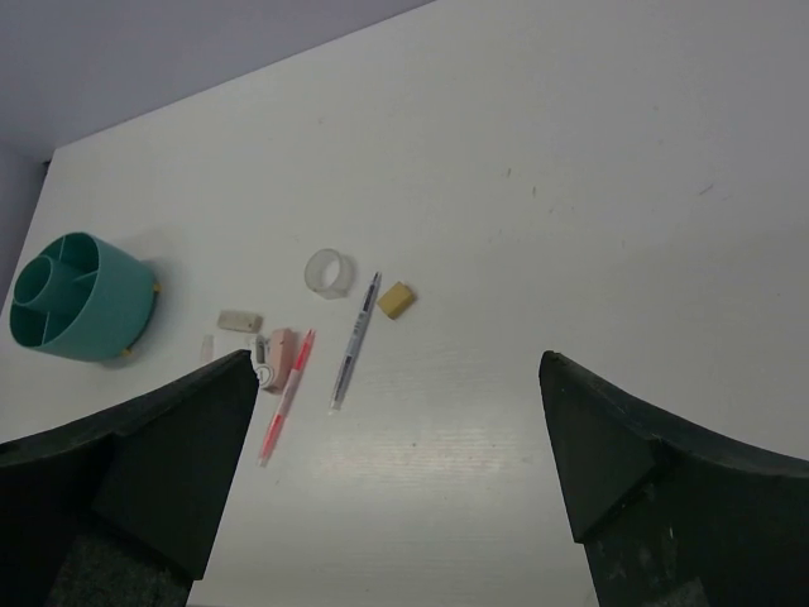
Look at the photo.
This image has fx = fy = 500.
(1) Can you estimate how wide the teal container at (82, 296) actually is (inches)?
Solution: Just about 6.1 inches.
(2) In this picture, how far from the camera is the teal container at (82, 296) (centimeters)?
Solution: Estimated at 57.5 centimeters.
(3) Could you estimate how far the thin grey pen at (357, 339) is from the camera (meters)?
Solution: I'd estimate 0.500 meters.
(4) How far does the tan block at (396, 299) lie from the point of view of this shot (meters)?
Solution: The camera is 0.489 meters from the tan block at (396, 299).
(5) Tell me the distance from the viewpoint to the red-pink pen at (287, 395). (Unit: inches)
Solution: I'd estimate 20.2 inches.
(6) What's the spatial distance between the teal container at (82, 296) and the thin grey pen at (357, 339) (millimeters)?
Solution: Somewhere around 342 millimeters.
